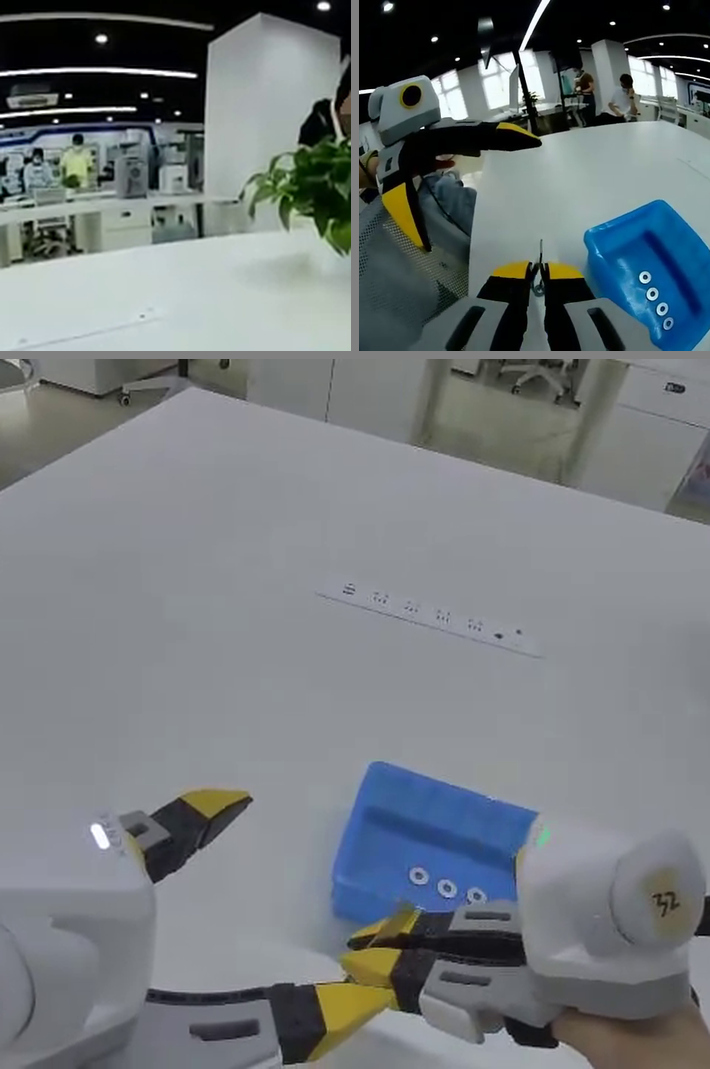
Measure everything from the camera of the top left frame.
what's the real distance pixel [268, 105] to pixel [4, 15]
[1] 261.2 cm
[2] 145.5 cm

[1]

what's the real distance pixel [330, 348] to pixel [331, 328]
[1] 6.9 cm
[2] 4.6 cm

[1]

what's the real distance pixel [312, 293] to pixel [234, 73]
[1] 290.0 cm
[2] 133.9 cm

[1]

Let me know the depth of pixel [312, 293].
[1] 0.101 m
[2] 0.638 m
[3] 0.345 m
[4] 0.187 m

[2]

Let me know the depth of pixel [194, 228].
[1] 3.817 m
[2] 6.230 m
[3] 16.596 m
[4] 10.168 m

[1]

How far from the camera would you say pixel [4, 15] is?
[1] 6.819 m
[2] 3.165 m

[2]

